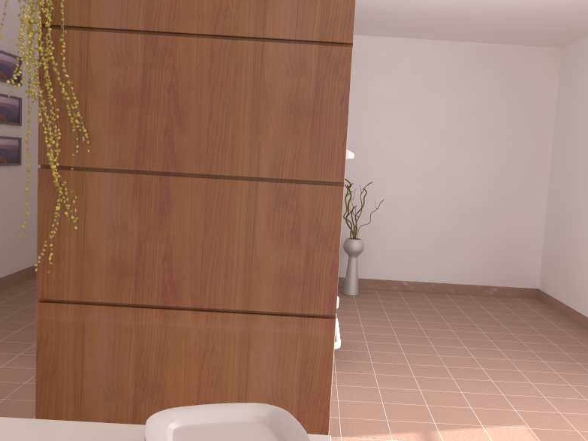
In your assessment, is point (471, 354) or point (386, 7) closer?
point (471, 354)

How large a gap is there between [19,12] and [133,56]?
183 inches

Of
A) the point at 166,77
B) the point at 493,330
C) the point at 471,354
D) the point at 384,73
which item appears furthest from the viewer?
the point at 384,73

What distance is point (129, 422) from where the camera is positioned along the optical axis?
2.05 metres

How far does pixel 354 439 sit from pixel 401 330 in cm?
213

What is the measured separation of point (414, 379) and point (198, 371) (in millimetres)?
2226

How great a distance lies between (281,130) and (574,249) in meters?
4.65

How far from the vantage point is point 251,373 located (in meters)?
2.02

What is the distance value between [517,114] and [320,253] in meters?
5.16

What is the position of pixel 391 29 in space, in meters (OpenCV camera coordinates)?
(0.90, -1.76, 6.15)

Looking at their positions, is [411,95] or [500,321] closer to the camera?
[500,321]

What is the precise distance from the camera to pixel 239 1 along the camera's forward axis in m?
1.92

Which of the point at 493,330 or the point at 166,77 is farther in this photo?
the point at 493,330

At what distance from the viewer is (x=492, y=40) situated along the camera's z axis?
6324 millimetres

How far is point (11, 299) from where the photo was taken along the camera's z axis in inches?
216

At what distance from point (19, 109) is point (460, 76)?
13.5ft

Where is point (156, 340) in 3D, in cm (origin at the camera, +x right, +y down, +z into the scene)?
(-41, 36, 202)

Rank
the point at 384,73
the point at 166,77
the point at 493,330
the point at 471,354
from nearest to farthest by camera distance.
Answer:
the point at 166,77, the point at 471,354, the point at 493,330, the point at 384,73

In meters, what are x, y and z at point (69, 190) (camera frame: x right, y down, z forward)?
(-0.66, -0.09, 1.99)

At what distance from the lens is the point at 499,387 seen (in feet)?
12.7

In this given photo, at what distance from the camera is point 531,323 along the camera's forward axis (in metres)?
5.55

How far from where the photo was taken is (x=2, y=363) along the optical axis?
3.88 m

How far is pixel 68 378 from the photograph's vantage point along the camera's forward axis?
2041 mm
